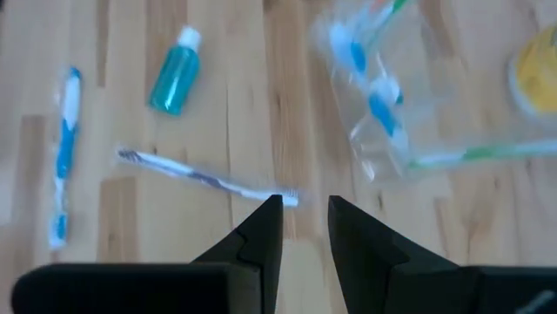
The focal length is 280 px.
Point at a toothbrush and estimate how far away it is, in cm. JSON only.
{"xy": [72, 91], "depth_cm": 29.8}
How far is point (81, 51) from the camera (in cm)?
31.3
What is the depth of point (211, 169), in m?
0.29
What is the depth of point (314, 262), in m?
0.27
